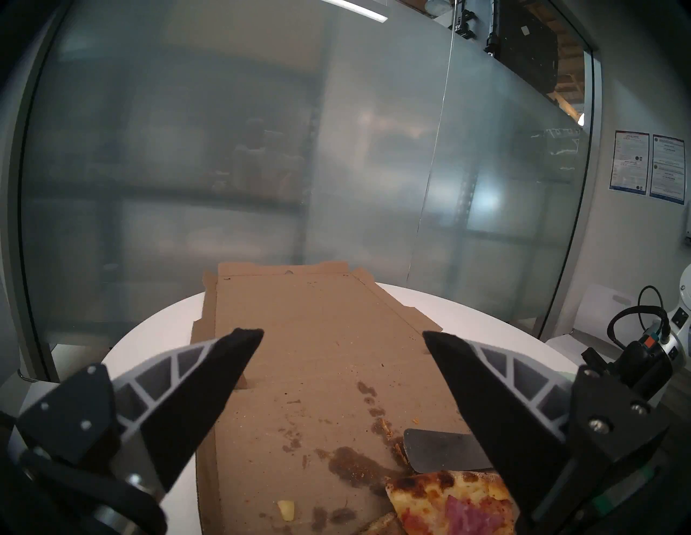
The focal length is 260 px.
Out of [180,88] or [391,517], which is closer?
[391,517]

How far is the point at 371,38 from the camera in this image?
0.766 meters

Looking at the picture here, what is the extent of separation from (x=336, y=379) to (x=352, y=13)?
1044 mm

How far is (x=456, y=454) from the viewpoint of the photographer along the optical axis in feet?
0.901

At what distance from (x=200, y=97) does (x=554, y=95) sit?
1724mm

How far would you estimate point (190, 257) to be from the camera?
2.575ft

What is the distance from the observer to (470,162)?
103.7cm

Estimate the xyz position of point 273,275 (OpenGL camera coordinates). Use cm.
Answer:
(-20.9, -2.9, -77.8)

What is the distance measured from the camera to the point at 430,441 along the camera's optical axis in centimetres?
29.1

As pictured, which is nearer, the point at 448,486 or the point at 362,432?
the point at 448,486

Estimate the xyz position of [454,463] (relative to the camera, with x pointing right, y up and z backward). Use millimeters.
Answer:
(125, -222, -262)

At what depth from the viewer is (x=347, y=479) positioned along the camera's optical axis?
235 millimetres

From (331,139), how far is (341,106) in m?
0.112

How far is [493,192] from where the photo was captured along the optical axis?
113.3cm

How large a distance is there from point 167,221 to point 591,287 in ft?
7.351

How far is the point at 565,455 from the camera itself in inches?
1.73

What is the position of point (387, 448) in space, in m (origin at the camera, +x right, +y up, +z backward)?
(0.050, -0.207, -0.276)

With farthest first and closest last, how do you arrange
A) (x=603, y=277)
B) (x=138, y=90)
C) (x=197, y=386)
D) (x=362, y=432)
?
(x=603, y=277), (x=138, y=90), (x=362, y=432), (x=197, y=386)

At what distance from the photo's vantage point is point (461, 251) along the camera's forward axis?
3.810 feet

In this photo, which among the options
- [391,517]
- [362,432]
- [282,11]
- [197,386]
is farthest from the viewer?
[282,11]

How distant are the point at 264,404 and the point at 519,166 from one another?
1416 mm

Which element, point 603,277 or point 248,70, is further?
point 603,277

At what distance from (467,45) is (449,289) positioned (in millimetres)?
1034
